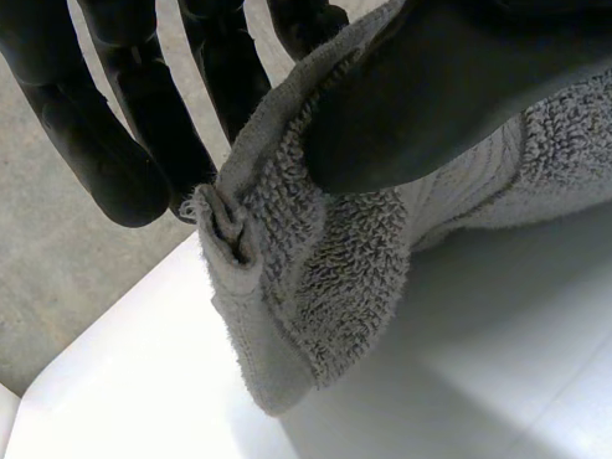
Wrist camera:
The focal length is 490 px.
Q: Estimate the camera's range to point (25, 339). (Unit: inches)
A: 23
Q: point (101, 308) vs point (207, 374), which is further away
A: point (101, 308)
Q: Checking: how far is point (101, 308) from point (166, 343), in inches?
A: 10
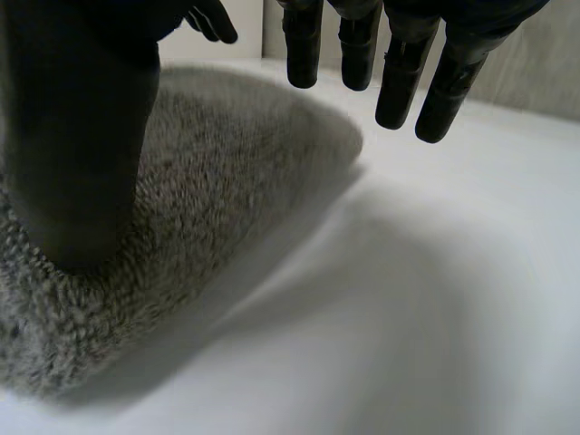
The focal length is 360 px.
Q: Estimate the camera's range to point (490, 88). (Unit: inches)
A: 23
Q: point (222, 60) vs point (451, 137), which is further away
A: point (222, 60)
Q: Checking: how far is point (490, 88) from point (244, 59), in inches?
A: 22
